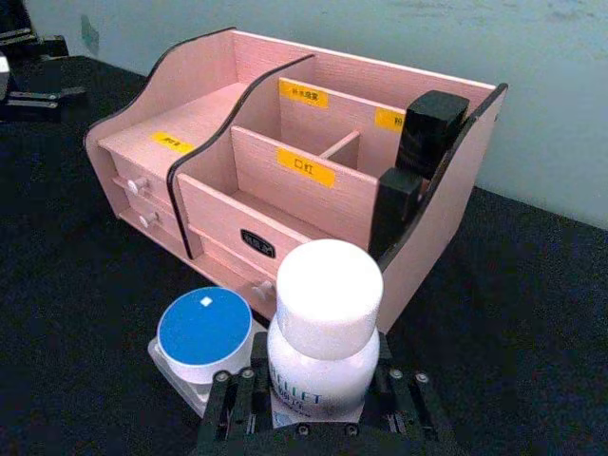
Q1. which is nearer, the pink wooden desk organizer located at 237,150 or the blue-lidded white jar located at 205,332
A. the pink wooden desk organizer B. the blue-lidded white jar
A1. B

